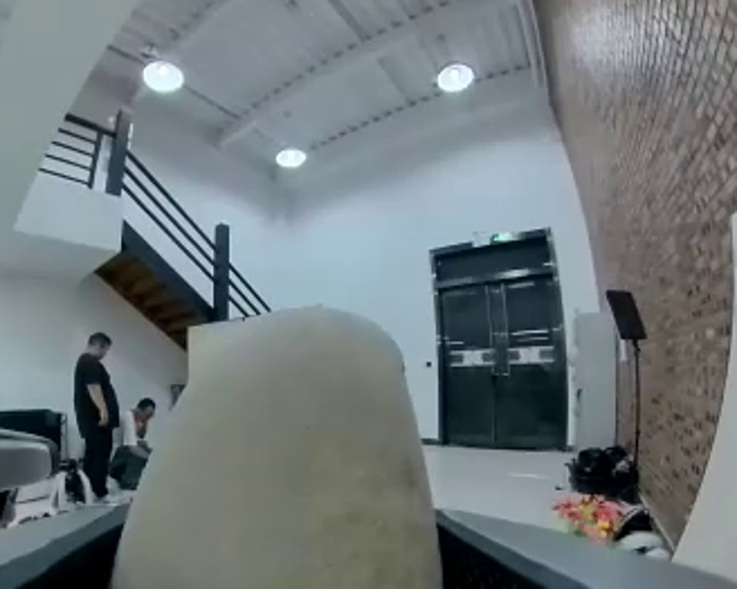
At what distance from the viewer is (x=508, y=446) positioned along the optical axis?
4986 mm

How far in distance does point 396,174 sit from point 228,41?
361.0 cm

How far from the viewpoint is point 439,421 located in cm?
543.0

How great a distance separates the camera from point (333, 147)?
23.194 feet

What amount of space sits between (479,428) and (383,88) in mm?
5893

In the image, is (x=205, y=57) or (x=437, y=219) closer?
(x=205, y=57)

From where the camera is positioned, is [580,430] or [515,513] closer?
[515,513]

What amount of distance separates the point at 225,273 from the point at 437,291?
11.323 feet

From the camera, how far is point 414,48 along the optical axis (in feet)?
16.419

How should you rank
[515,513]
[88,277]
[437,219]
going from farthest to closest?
[437,219], [88,277], [515,513]

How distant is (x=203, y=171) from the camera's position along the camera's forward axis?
5.643 metres

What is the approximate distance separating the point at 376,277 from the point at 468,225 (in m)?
1.806

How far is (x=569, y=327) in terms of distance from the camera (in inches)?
193.47

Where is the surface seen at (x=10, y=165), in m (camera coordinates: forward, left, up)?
(1.268, 1.997, 0.886)

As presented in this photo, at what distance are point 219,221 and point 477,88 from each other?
5.209 meters

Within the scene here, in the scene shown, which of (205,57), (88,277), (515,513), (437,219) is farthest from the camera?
(437,219)

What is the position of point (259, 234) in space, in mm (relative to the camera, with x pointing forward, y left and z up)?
(6678, 2158, 1258)

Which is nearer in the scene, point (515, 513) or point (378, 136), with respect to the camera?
point (515, 513)

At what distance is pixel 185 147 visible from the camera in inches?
211.39

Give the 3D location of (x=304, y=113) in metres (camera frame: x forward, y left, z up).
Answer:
(6.121, 1.059, 3.439)

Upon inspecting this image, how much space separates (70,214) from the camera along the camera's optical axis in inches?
95.64

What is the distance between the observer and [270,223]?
706.0 centimetres

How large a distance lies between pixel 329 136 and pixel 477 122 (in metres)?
2.868
